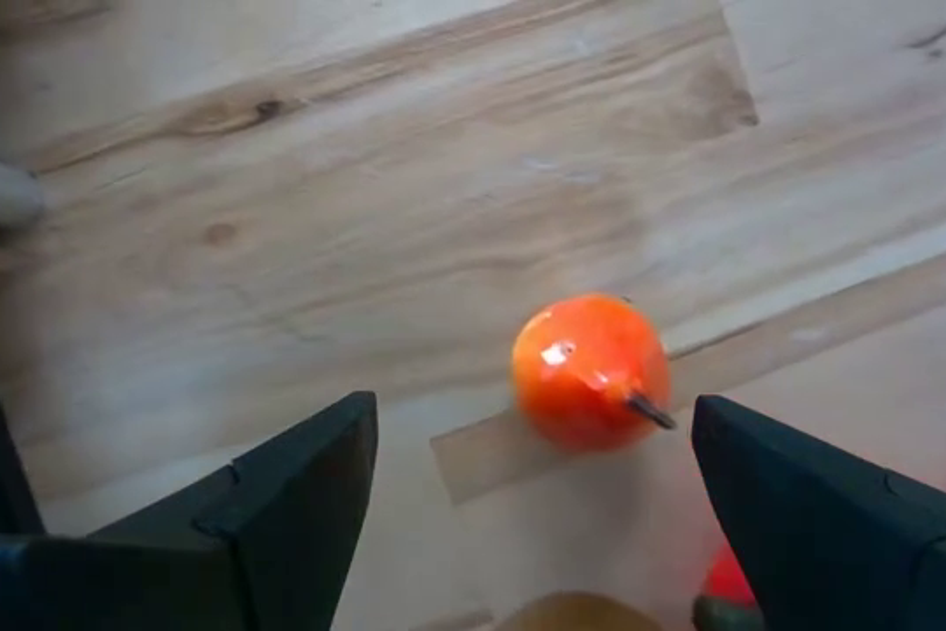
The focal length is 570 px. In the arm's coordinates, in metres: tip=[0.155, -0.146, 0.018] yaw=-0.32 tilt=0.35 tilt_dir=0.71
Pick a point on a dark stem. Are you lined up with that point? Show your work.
Dark stem: at (650, 411)
Spot straight below the gripper: (530, 415)
Error right in the image ≈ 0.021 m
Error up in the image ≈ 0.002 m
Image right, in the arm's axes = (cos(yaw), sin(yaw)) = (cos(-0.32), sin(-0.32)) = (0.949, -0.315)
Image up, in the arm's axes = (-sin(yaw), cos(yaw)) = (0.315, 0.949)
Move = error right × image right + error up × image up = 0.021 × (0.949, -0.315) + 0.002 × (0.315, 0.949) = (0.021, -0.005) m
New position = tip + move = (0.155, -0.146) + (0.021, -0.005) = (0.176, -0.151) m
Length of the move = √(0.021² + (-0.005)²) = 0.022 m
Lined up (within 0.02 m)? 0.022 ≥ 0.02, so no
